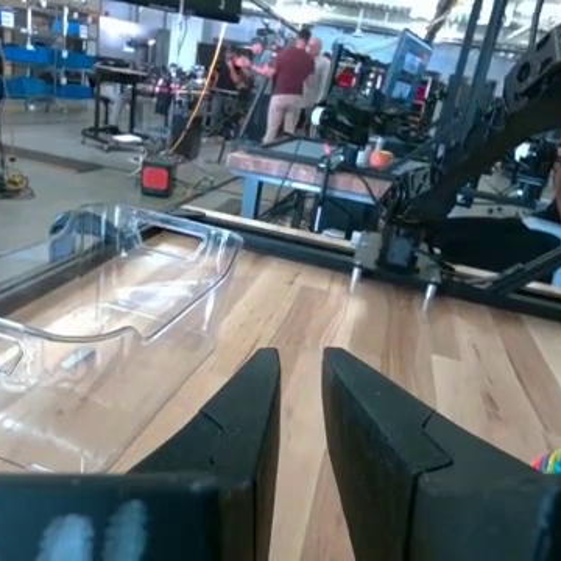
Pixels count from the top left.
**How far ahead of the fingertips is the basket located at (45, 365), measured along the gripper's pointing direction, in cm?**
approximately 15.3 centimeters

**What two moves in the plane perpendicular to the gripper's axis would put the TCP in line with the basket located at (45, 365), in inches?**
left 5.1 inches, down 3.3 inches

